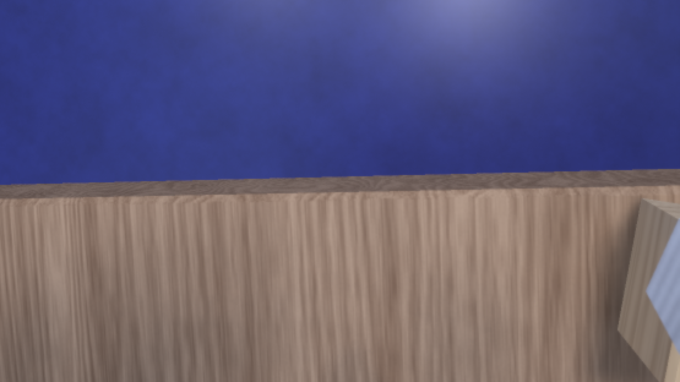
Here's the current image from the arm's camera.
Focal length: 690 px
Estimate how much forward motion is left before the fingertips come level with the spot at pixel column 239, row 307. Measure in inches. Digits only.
2.3

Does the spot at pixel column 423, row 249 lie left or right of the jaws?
right

